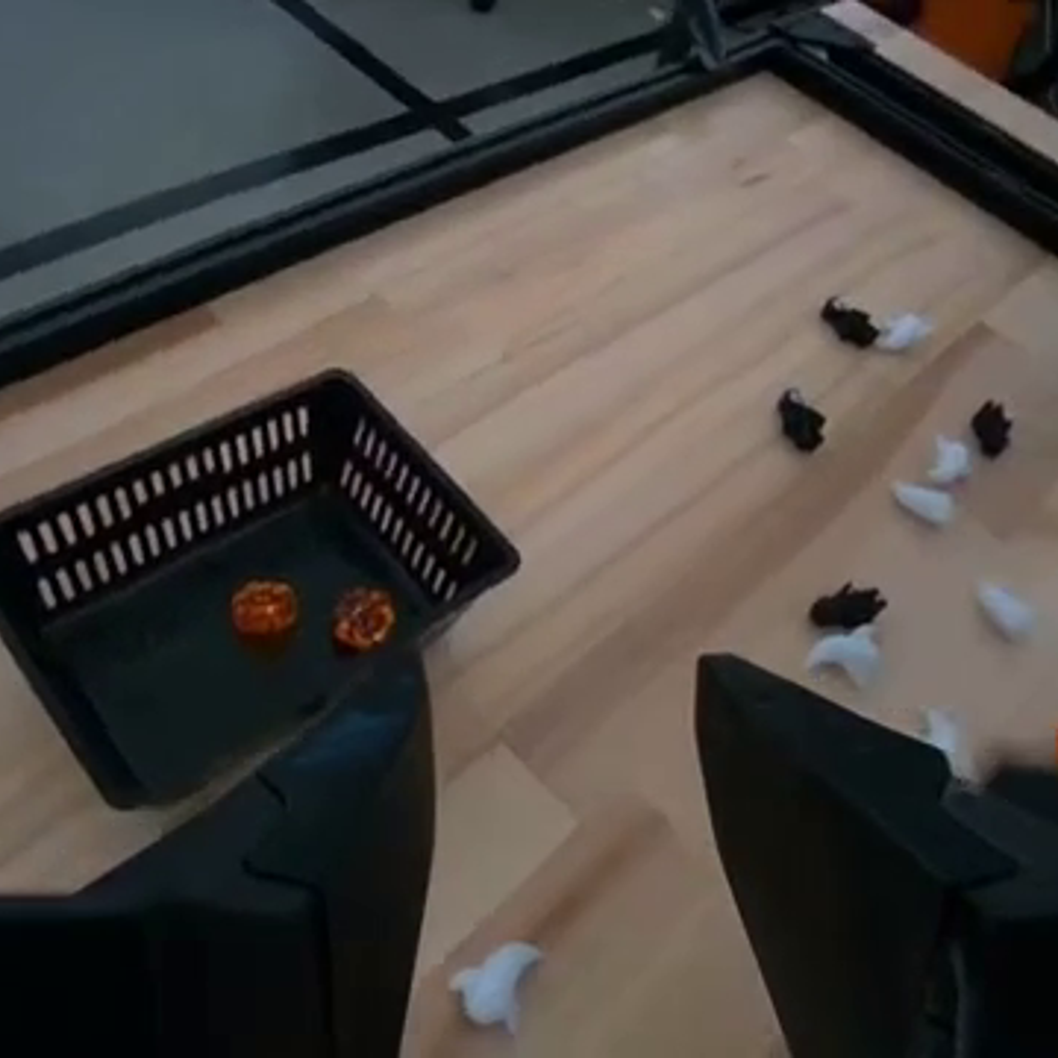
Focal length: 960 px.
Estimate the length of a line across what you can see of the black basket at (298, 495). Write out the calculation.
Real size ≈ 15.7 cm
Edge pixels: (33, 689), (416, 443)
Size in the image = sqrt((416 - 33)^2 + (689 - 443)^2) = 455 px
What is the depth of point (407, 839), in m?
0.09
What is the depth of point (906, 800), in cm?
7.0
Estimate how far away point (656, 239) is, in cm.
56.3
